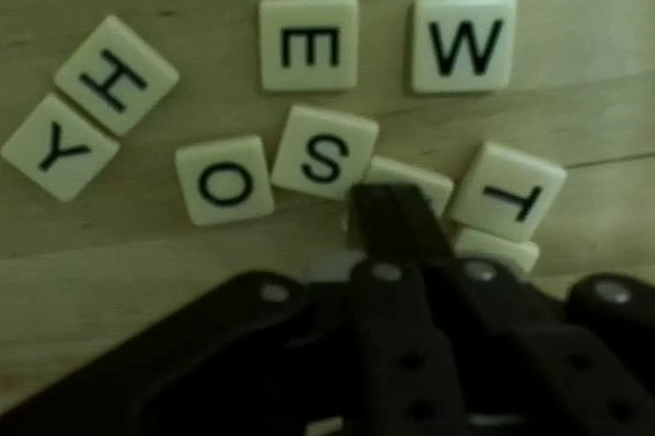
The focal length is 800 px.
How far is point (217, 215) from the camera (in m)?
0.175
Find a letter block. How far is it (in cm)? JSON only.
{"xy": [330, 139], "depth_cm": 16.5}
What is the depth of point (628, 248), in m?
0.178
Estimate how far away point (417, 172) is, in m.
0.169
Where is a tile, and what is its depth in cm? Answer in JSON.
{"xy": [116, 79], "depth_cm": 16.1}
